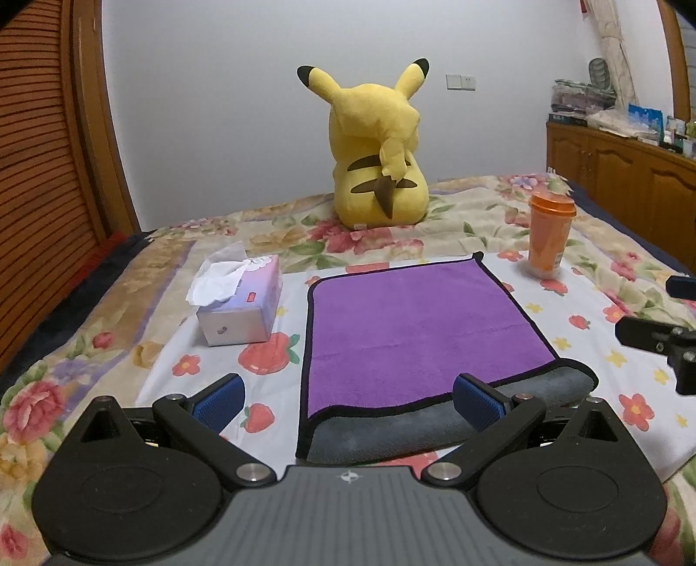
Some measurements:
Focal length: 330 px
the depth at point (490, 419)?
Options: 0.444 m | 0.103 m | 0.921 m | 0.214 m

0.103 m

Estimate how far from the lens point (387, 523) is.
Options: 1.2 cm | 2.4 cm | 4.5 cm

4.5 cm

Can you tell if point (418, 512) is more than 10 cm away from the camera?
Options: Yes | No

No

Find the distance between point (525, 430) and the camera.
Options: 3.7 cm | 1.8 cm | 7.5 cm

7.5 cm

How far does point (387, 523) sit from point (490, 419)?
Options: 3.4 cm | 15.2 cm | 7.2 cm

7.2 cm

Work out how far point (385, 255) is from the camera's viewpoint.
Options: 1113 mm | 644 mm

644 mm

